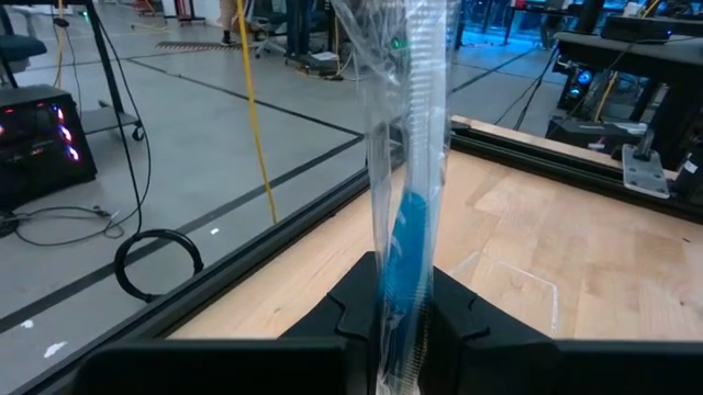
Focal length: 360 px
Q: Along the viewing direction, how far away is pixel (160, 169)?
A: It's roughly 2104 millimetres from the lens.
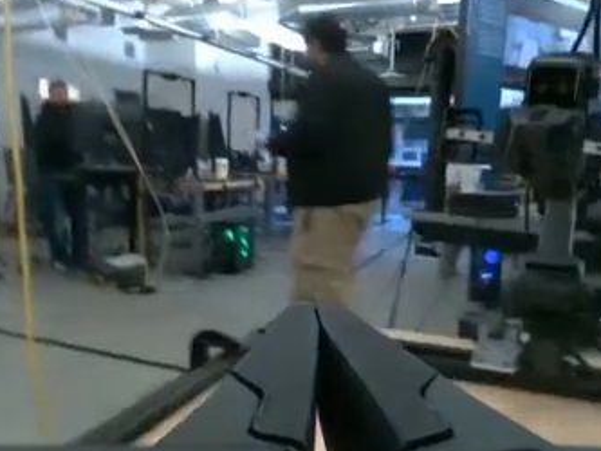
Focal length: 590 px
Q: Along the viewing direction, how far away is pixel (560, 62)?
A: It's roughly 549 millimetres from the lens.
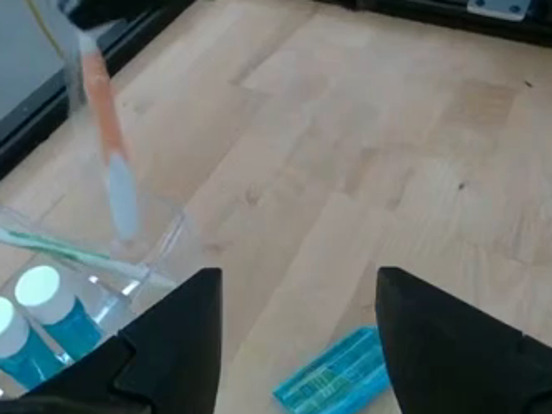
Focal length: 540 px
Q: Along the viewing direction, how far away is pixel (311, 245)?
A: It's roughly 369 millimetres from the lens.
